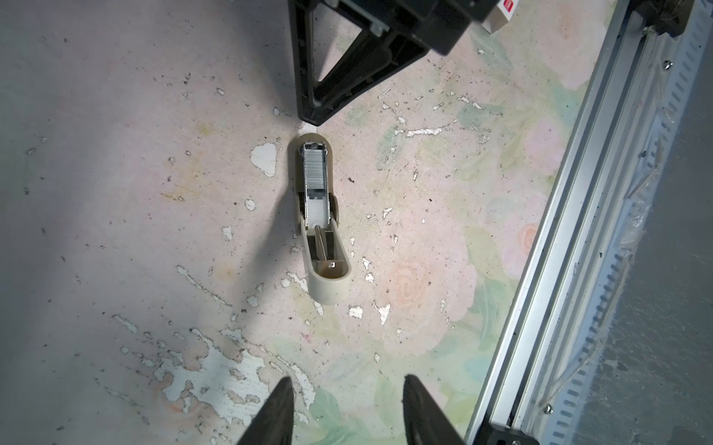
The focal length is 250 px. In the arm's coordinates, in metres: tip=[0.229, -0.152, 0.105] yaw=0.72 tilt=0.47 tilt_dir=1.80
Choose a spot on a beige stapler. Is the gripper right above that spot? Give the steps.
Beige stapler: at (315, 172)
Where the gripper would land: (314, 307)
Gap right in the image ≈ -0.002 m
Gap up in the image ≈ 0.089 m
Image right, in the arm's axes = (cos(yaw), sin(yaw)) = (cos(0.72), sin(0.72)) = (0.752, 0.659)
Image up, in the arm's axes = (-sin(yaw), cos(yaw)) = (-0.659, 0.752)
Move = gap right × image right + gap up × image up = -0.002 × (0.752, 0.659) + 0.089 × (-0.659, 0.752) = (-0.060, 0.066) m
Goal = tip + move = (0.229, -0.152) + (-0.060, 0.066) = (0.169, -0.086) m
Length of the move = √((-0.060)² + 0.066²) = 0.089 m
Lined up (within 0.02 m)? 0.089 ≥ 0.02, so no
